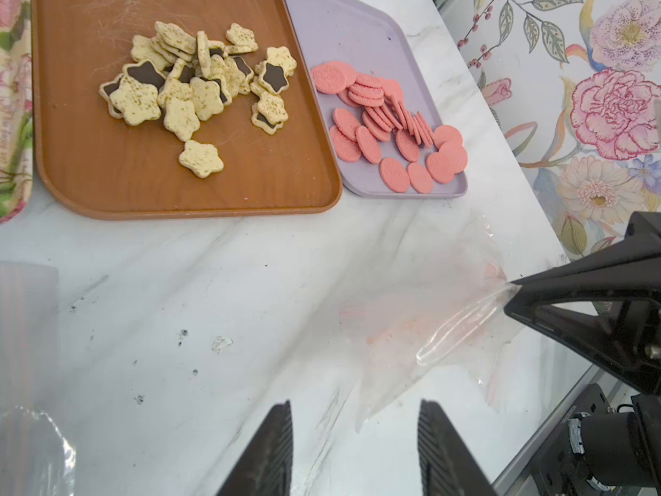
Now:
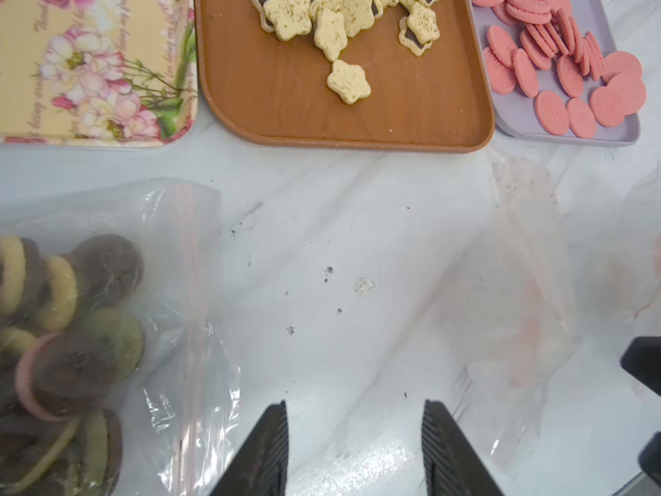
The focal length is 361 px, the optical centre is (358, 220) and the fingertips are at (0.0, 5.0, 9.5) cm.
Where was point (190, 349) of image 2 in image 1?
[12, 437]
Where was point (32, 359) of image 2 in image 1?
out of view
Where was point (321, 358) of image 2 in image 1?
[175, 423]
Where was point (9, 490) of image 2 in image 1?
out of view
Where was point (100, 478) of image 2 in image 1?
out of view
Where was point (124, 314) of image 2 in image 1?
out of view
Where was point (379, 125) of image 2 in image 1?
[234, 195]
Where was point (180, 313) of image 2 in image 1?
out of view
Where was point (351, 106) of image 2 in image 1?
[204, 179]
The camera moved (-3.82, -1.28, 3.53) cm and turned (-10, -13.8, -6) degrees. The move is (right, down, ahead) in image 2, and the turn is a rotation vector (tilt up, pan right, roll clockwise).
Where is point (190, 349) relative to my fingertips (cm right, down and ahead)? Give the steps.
Same point in image 1: (12, 437)
Lens distortion: small
Without the rotation = (12, 437) rotated by (10, 13.8, 6) degrees = (153, 307)
Disparity in y = 307 - 349 = -42 px
Pixels from centre = 307 - 220 = 87 px
Depth = (focal length · move down - pixels from centre · move ahead) / disparity = (361 · (-1.28) - 87 · 3.53) / (-42) = (-462.08 - 307.11) / (-42) = -769.19 / (-42) = 18.3 cm
Right of the camera ≈ -8.5 cm
Down from the camera ≈ 6.1 cm
Offset = (right, down, depth) - fingertips = (-8.5, 6.1, 18.3) - (0.0, 5.0, 9.5) = (-8.5, 1.1, 8.8) cm
Between the fingers? no
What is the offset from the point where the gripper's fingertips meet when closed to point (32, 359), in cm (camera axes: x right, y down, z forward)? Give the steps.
Same point in image 1: out of view, so can't triangulate
Estimated depth ≈ 13.1 cm
Right of the camera ≈ -11.9 cm
Down from the camera ≈ 4.8 cm
Offset = (right, down, depth) - fingertips = (-11.9, 4.8, 13.1) - (0.0, 5.0, 9.5) = (-11.9, -0.2, 3.6) cm
Between the fingers? no
